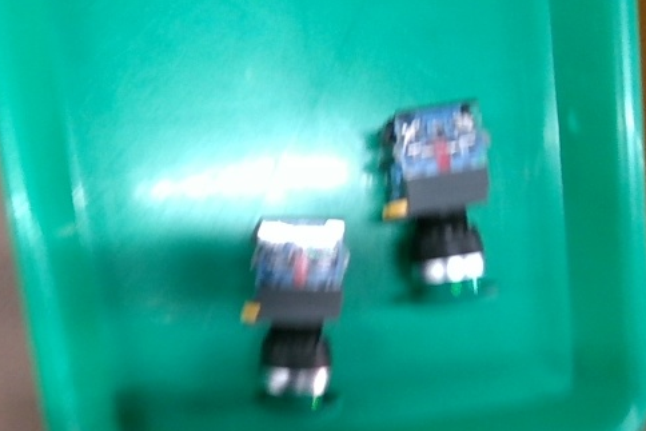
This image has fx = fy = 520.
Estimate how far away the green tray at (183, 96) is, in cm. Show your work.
Physical size ≈ 25.2 cm
Opposite edges: (15, 243), (645, 212)
Apparent size = √((645 - 15)² + (243 - 212)²) = 631 px
Depth = focal length × physical size / apparent size = 520 × 25.2 / 631 = 20.8 cm
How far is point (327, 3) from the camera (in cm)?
21.7
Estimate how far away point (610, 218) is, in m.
0.22
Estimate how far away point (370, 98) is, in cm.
22.2
